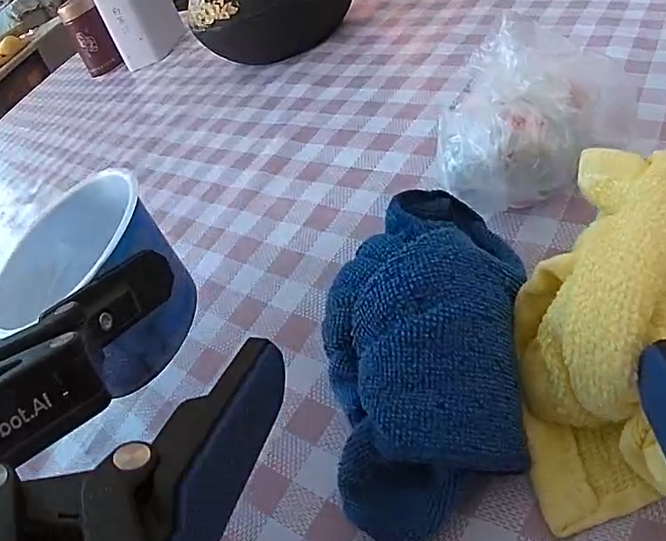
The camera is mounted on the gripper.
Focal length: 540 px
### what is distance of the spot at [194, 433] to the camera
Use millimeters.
about 89 millimeters

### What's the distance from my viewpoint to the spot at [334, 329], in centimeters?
about 16.2 centimeters

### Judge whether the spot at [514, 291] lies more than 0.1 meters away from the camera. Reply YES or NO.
YES

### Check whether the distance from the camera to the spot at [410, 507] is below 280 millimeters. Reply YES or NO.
YES

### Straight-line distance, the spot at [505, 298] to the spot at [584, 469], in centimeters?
about 5.3 centimeters

